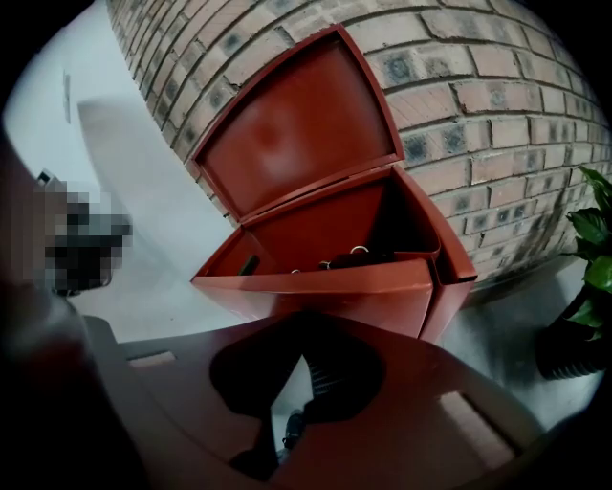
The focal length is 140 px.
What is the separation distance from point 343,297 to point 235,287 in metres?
0.101

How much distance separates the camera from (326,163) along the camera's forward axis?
20.2 cm

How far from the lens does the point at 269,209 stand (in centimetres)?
28.0

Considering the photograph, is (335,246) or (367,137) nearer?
(367,137)

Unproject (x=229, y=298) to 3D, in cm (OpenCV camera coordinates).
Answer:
(-8.7, 6.5, 14.8)

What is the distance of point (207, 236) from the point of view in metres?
0.330

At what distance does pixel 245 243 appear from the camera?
327 millimetres

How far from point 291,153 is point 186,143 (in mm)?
274

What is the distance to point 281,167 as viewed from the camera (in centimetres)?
22.6

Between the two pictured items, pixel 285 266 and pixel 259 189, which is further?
pixel 285 266

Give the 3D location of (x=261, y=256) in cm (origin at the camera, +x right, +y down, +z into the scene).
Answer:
(-11.4, 3.8, 36.0)

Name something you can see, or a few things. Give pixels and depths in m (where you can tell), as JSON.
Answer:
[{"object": "fire extinguisher box", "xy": [325, 286], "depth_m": 0.077}, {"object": "brick wall", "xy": [496, 77]}]

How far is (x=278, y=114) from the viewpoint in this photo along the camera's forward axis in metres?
0.169

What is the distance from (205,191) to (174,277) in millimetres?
228

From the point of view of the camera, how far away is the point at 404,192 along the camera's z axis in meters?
0.115

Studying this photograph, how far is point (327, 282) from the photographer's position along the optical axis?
78mm

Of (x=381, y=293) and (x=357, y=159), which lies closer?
(x=381, y=293)

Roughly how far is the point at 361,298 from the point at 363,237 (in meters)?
0.199
